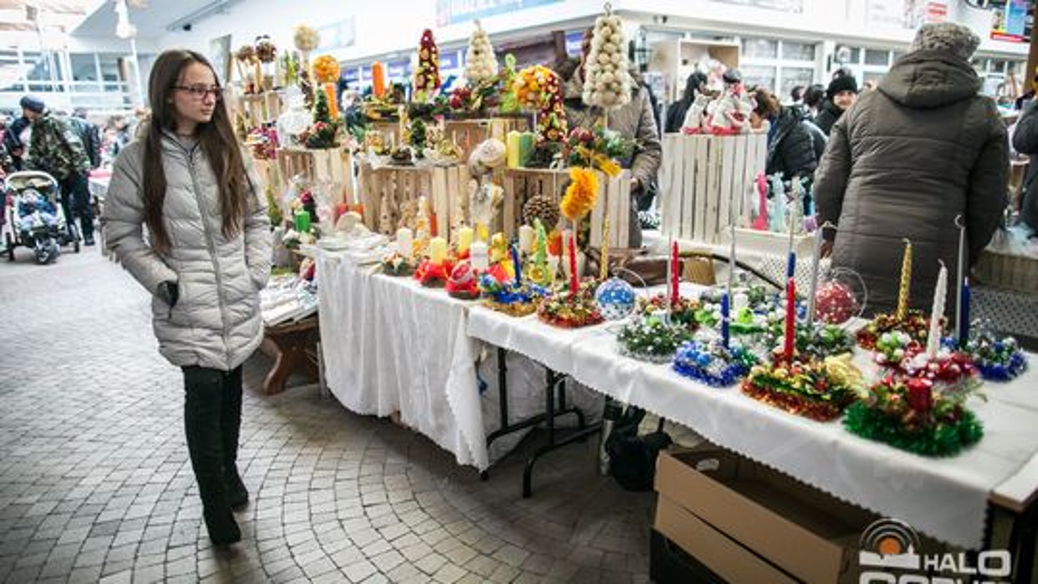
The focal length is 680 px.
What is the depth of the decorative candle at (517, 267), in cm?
260.2
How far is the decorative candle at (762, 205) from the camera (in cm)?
315.0
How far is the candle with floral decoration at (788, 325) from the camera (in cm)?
177.9
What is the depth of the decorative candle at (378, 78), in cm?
413.3
